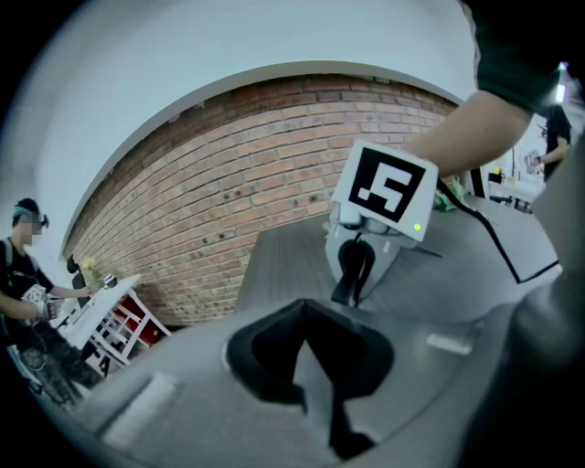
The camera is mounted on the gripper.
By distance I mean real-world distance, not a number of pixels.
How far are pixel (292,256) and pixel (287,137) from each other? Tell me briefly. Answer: distance from pixel (292,256) to pixel (287,137) is roughly 511 millimetres
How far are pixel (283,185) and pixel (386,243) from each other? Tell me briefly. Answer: distance from pixel (283,185) to pixel (386,243) is roughly 555 millimetres
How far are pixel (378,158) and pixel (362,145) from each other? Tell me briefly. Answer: distance from pixel (378,158) to pixel (362,145) is roughly 18 millimetres
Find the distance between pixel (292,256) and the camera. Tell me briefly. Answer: Pixel (292,256) has a depth from the camera of 417 millimetres.
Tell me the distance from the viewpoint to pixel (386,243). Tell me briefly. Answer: Pixel (386,243) is at a depth of 143 millimetres.
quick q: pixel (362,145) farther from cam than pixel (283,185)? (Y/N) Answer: N.
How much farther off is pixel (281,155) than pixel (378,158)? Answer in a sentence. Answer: Seen from the camera, pixel (281,155) lies further off than pixel (378,158) by about 473 millimetres.
